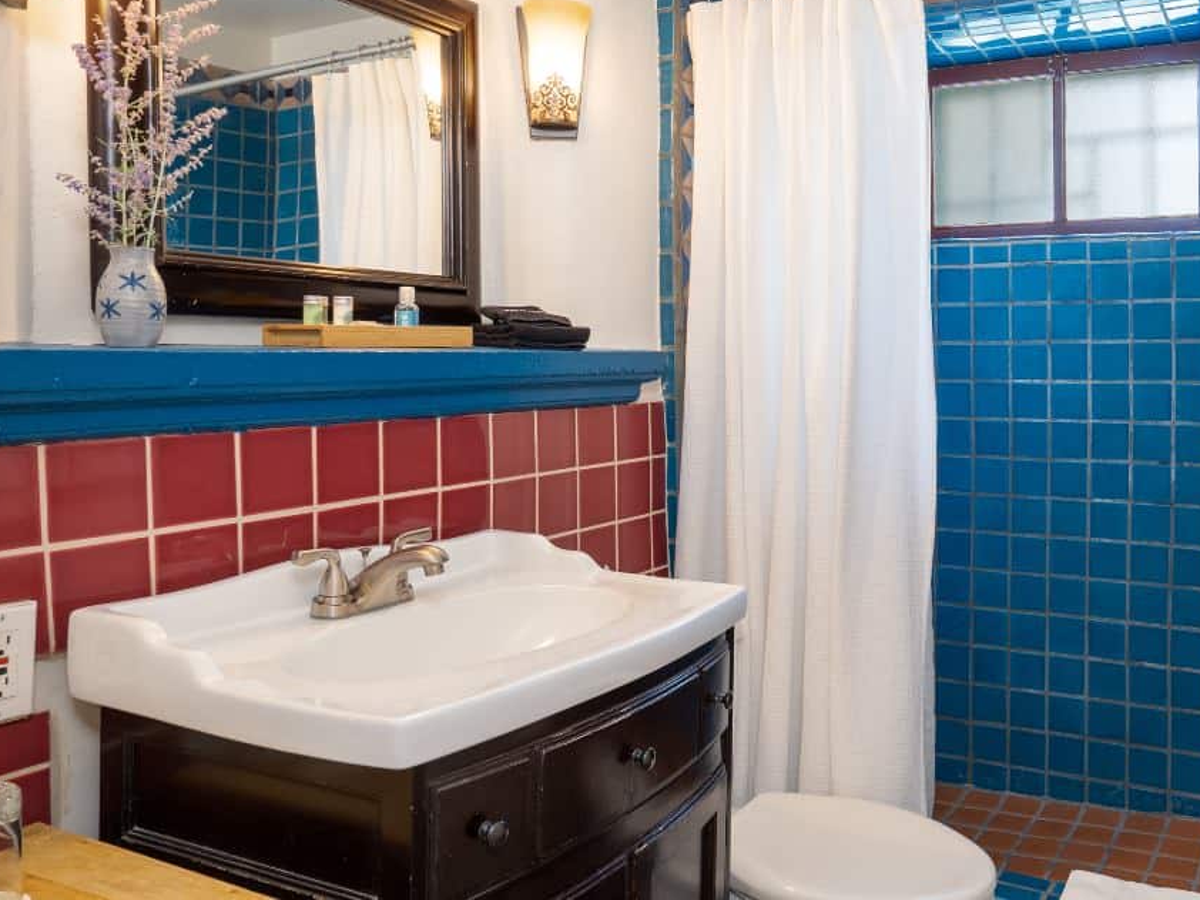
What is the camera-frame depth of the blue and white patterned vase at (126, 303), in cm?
144.0
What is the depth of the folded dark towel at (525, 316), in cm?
205.9
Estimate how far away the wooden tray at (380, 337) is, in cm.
170.7
